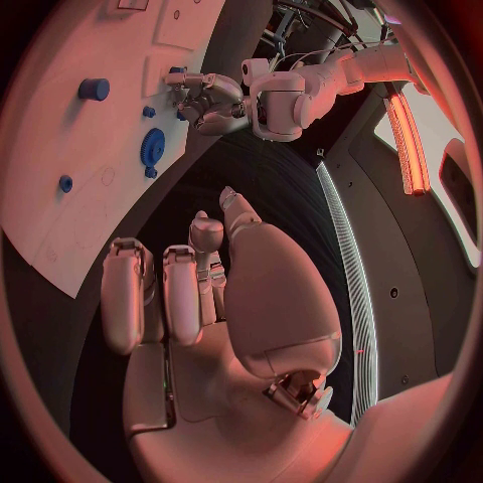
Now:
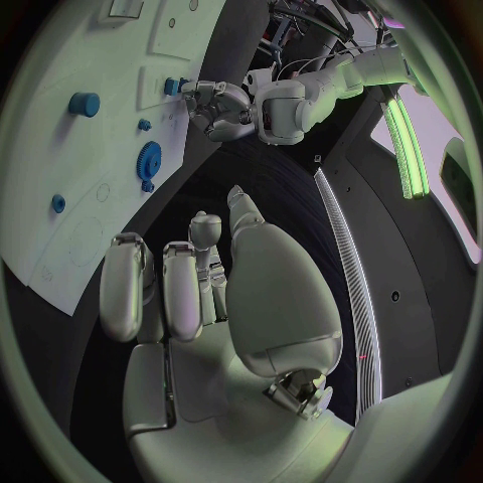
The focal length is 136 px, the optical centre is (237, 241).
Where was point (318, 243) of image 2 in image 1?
[318, 235]
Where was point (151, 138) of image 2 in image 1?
[155, 125]
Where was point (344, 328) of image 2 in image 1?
[343, 324]
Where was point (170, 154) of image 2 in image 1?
[173, 141]
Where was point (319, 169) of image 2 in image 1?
[321, 162]
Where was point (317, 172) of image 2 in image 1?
[319, 166]
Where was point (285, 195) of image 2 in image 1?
[286, 187]
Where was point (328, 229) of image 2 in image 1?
[329, 223]
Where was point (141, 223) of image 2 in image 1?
[143, 209]
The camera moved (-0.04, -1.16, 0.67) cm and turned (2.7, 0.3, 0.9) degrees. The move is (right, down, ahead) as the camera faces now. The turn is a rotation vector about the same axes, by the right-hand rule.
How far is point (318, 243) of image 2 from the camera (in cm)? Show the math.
In image 1: (318, 235)
Lens distortion: too large to triangulate
Depth: about 120.1 cm
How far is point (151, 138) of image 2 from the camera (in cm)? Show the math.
In image 1: (155, 125)
Lens distortion: too large to triangulate
Depth: about 18.5 cm
